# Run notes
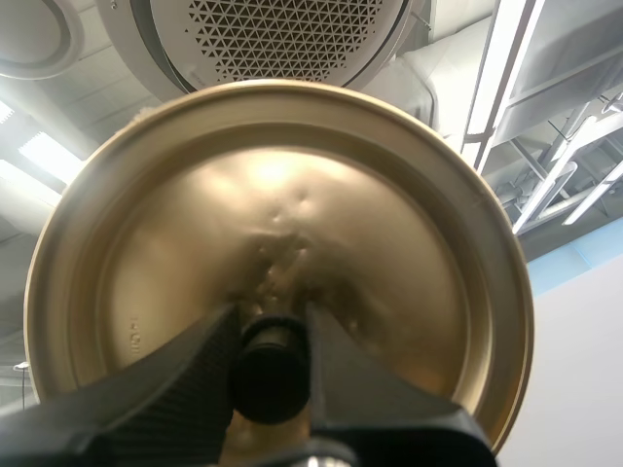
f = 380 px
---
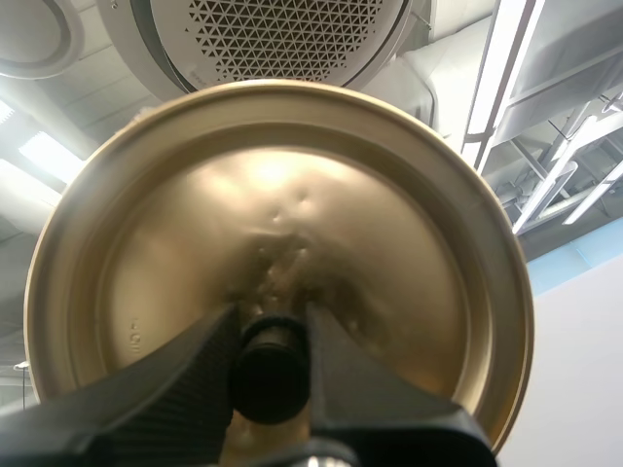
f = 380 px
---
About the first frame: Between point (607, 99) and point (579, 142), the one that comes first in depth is point (607, 99).
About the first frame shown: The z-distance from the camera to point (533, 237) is 5.5 meters.
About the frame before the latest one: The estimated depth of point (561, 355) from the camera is 0.5 meters.
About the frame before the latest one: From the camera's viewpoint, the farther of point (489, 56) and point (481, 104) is point (481, 104).
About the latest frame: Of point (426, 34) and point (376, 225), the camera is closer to point (376, 225).
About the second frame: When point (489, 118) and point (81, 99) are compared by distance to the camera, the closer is point (489, 118).
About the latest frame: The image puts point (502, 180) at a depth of 4.9 meters.
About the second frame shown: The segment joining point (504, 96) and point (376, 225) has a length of 2.2 meters.
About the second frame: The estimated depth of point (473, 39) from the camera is 2.2 meters.
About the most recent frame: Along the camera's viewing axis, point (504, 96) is 2.0 meters out.
